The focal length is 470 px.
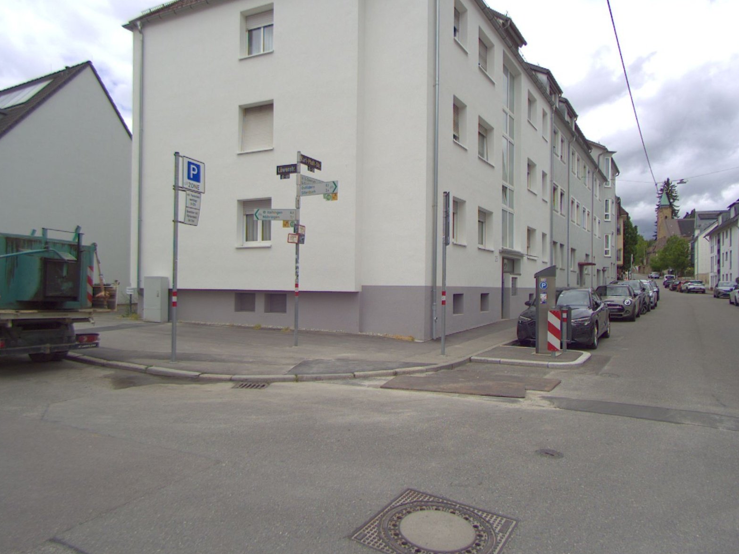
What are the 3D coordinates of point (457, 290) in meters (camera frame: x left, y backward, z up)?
(-2.60, -13.99, -0.40)

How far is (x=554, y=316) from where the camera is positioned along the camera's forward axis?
30.0ft

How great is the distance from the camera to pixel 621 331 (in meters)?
14.2

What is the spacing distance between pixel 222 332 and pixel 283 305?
7.37ft

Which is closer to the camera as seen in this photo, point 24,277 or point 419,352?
point 24,277

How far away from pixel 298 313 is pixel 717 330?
1241 cm

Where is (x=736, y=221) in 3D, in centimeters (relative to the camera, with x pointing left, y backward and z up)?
(-4380, -5782, 638)

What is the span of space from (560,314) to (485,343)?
6.00ft

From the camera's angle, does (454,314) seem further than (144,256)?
No

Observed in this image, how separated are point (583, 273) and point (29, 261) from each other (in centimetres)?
3315

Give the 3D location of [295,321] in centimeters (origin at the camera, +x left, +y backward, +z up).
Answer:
(217, -1337, -125)

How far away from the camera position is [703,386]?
6971 millimetres

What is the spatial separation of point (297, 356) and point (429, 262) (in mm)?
4823

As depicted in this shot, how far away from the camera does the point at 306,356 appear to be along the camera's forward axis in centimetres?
893

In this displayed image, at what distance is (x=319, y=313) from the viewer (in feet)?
42.9

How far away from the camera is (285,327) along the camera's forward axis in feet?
43.1

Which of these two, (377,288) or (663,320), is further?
(663,320)

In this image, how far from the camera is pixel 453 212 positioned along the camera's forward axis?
556 inches

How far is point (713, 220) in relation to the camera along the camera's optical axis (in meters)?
72.7

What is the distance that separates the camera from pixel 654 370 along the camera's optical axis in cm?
832

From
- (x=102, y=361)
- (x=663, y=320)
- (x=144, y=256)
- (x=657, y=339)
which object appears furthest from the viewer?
(x=663, y=320)

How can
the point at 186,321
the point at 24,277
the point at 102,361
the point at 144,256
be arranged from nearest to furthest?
the point at 24,277 → the point at 102,361 → the point at 186,321 → the point at 144,256

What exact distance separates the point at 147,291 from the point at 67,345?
7.14 meters
